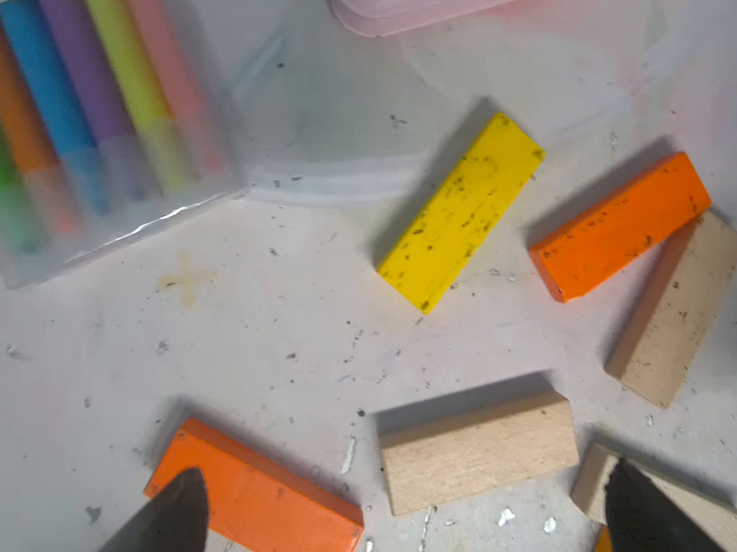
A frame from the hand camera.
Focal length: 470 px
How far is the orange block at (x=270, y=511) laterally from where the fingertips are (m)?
left by 0.06 meters
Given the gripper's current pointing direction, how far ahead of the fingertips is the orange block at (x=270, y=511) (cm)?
6 centimeters
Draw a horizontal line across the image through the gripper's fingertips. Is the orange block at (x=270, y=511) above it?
no
